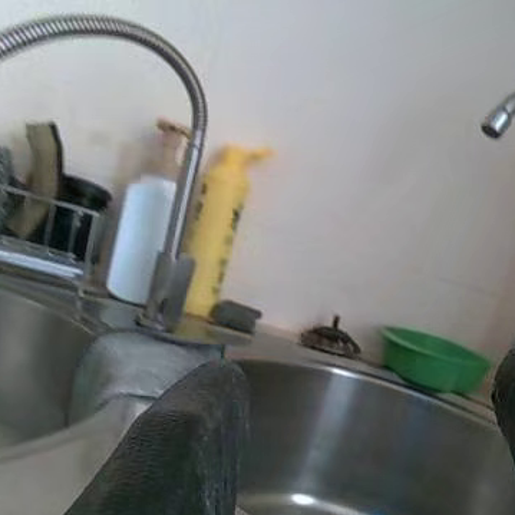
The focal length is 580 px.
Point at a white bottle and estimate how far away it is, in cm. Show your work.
Pixel: (141, 235)
Edges: (125, 301), (154, 176)
Span in the image = √((154 - 125)² + (301 - 176)²) = 128 px
Real span ≈ 12.9 cm
Depth = focal length · real span / span in the image = 580 · 12.9 / 128 = 58.5 cm
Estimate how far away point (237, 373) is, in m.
0.100
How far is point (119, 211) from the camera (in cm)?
62.3
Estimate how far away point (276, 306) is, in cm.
69.3
